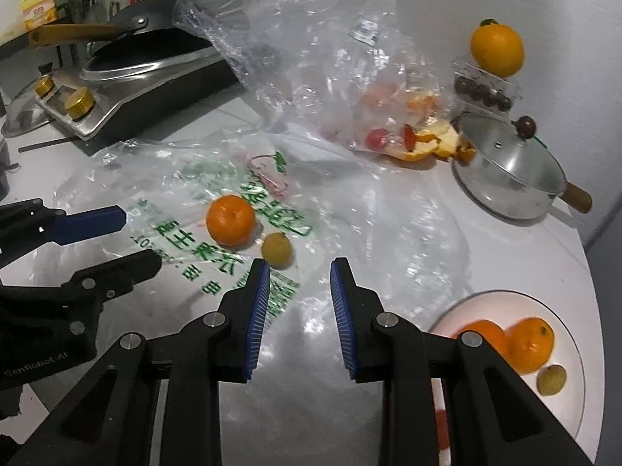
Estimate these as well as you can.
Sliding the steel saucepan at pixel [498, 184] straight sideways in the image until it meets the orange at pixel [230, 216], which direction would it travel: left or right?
Left.
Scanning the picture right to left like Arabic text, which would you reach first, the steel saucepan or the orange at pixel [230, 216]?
The steel saucepan.
